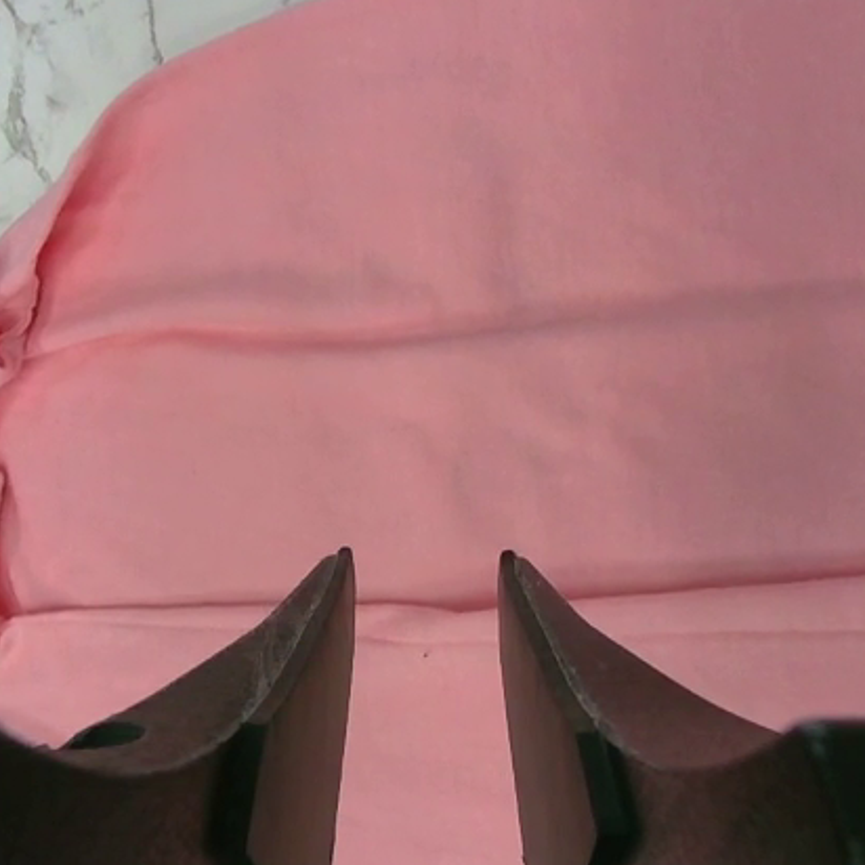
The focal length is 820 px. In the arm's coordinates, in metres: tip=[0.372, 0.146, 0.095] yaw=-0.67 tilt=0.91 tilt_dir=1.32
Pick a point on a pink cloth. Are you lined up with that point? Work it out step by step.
Pink cloth: pixel (679, 280)
Where the gripper would land if lowered straight down: (565, 522)
Gap right in the image ~ 0.029 m
Gap up in the image ~ 0.061 m
Image right, in the arm's axes = (cos(yaw), sin(yaw)) = (cos(-0.67), sin(-0.67)) = (0.784, -0.621)
Image up, in the arm's axes = (-sin(yaw), cos(yaw)) = (0.621, 0.784)
Move = gap right * image right + gap up * image up = 0.029 * (0.784, -0.621) + 0.061 * (0.621, 0.784) = (0.061, 0.030) m
Target = tip + move = (0.372, 0.146) + (0.061, 0.030) = (0.433, 0.176) m
Distance to move = sqrt(0.061**2 + 0.030**2) = 0.068 m
Lined up (within 0.02 m)? 0.068 >= 0.02, so no
